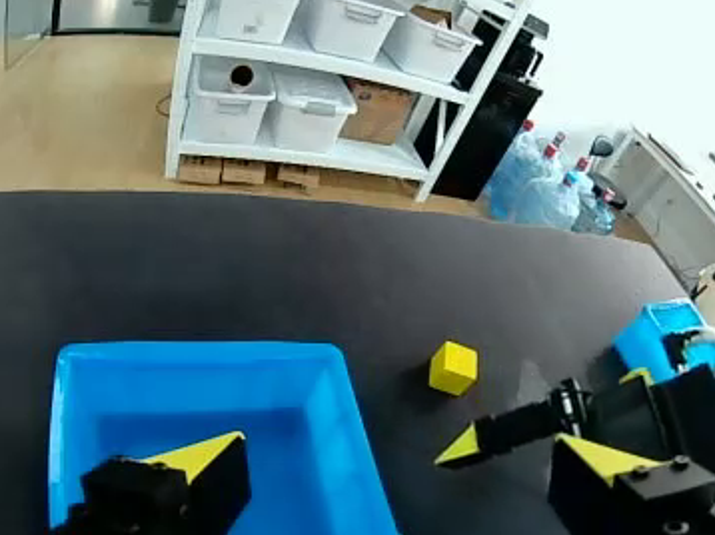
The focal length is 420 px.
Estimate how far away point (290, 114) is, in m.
1.38
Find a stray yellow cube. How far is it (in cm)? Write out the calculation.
Pixel: (452, 370)
Endpoints: (453, 342), (453, 394)
Span in pixels = 394 − 342 = 52 px
Physical span ≈ 4.4 cm
Depth = focal length × physical span / span in pixels = 420 × 4.4 / 52 = 35.5 cm
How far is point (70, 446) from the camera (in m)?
0.16
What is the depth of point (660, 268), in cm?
78.7
